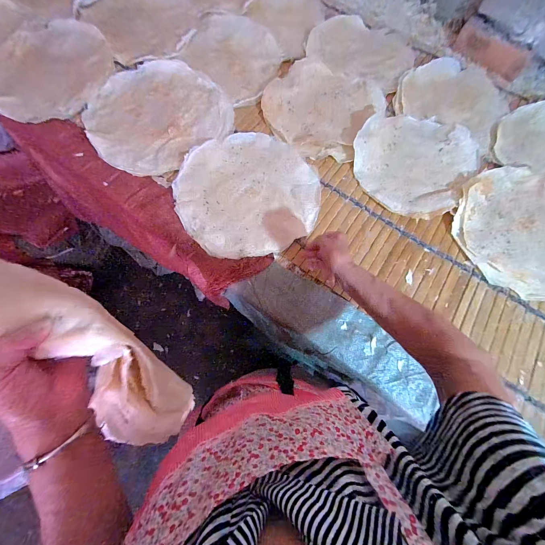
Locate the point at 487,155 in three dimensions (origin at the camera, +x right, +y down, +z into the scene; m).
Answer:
(0.588, -0.321, 0.674)

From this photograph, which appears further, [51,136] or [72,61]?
[72,61]

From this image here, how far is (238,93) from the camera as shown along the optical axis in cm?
71.9

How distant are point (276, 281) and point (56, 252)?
103.9cm

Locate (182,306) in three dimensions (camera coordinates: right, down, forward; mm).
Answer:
(-471, 180, 1287)

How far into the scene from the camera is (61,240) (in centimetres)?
100.7

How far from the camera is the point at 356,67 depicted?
76.0 centimetres

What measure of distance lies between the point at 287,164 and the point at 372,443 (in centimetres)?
58.9

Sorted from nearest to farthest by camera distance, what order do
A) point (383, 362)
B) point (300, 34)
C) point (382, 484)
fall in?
point (382, 484), point (383, 362), point (300, 34)

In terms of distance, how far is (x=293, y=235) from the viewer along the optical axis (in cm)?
55.0

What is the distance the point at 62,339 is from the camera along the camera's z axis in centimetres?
21.4

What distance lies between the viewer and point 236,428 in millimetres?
248

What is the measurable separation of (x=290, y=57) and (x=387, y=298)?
0.823m

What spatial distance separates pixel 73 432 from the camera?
0.745 ft

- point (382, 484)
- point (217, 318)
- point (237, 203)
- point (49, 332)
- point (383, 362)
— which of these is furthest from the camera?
point (217, 318)

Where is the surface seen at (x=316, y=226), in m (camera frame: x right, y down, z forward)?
(0.103, -0.108, 0.572)

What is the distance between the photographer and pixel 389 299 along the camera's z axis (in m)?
0.358

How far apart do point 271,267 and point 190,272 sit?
0.888 feet

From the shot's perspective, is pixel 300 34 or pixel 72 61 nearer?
pixel 72 61

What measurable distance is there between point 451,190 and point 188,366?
1.250m

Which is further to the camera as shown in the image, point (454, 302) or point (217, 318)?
point (217, 318)

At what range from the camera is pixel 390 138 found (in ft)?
2.194

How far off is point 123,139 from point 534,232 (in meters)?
1.018
